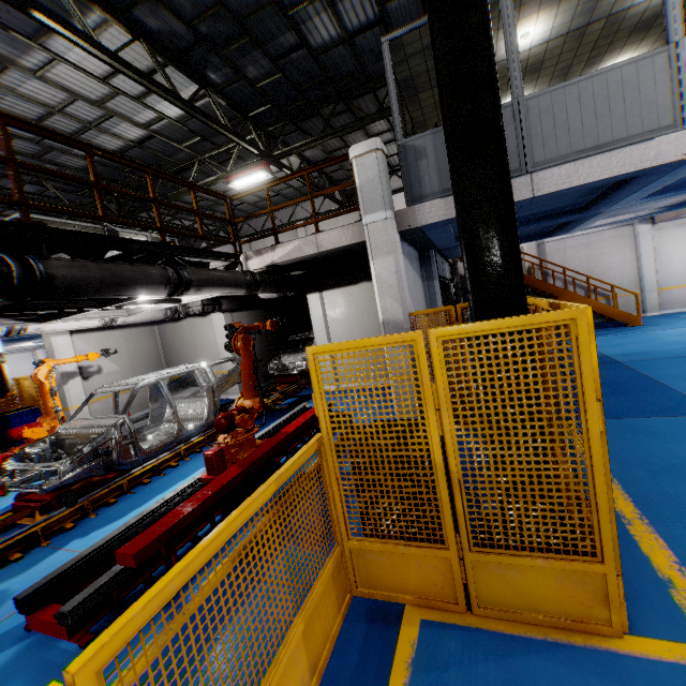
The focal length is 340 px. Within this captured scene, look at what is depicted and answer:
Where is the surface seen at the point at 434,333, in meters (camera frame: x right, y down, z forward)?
(0.66, -0.07, 2.46)

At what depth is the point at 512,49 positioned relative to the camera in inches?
218

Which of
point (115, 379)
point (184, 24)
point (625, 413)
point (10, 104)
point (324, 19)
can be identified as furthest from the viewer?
point (115, 379)

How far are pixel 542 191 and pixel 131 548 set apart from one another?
24.1 ft

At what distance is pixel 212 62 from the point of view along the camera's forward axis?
8.60 metres

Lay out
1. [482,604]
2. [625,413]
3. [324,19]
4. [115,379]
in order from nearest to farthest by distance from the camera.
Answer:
[482,604]
[625,413]
[324,19]
[115,379]

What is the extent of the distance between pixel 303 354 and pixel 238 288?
6796mm

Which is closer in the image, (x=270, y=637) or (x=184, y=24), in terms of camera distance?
(x=270, y=637)

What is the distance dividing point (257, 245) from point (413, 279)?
15.2m

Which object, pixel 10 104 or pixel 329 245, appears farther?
pixel 10 104

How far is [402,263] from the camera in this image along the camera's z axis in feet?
21.7

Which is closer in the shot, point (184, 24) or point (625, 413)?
point (625, 413)

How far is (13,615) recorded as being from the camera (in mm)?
3555

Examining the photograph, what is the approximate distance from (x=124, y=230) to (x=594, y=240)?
65.0 feet

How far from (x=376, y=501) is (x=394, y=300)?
4080 millimetres

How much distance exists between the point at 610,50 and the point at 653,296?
435 inches

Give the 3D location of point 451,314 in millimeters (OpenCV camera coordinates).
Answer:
(1974, -515, 6223)

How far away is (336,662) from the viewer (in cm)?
249

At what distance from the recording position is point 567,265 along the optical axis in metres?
15.6

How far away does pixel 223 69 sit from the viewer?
29.1 ft

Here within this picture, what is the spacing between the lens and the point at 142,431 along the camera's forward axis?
8.17m

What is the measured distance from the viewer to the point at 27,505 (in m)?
5.33

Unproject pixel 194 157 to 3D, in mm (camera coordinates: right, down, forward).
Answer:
(-5566, -6972, 12859)
